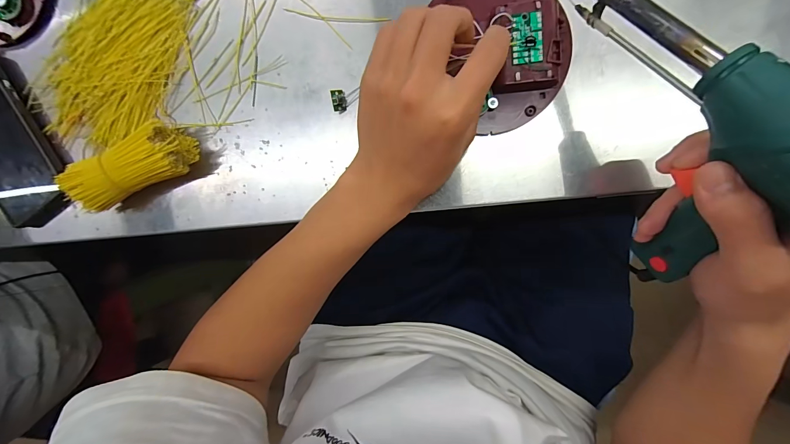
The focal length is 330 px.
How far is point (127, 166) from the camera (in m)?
0.275
